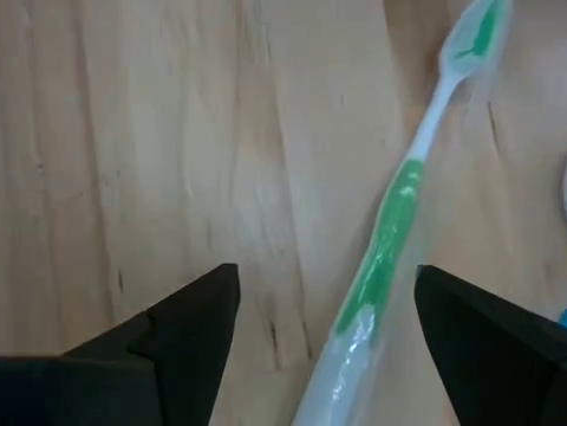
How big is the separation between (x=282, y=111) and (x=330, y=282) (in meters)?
0.054

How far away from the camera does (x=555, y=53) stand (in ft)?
0.498

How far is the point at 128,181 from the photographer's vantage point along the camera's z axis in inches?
4.16

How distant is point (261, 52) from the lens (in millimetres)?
120

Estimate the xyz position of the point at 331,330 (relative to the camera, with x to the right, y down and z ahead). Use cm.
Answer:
(1.4, 3.6, 11.6)

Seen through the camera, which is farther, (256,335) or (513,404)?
(256,335)

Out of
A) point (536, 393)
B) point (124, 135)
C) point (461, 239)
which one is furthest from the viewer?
point (461, 239)

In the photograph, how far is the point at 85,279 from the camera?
0.100m

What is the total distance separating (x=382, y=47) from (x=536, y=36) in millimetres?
71

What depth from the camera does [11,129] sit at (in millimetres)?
100

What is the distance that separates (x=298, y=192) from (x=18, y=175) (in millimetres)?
75

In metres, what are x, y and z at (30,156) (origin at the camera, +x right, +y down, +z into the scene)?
(-0.066, -0.015, 0.100)

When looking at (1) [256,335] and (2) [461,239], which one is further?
(2) [461,239]

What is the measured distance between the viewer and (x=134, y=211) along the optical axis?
105 mm

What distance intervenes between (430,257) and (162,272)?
0.085 m

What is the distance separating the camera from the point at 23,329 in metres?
0.096

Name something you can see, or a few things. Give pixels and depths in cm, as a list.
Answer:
- green brush [391, 237]: 12.1 cm

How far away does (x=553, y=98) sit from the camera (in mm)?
149
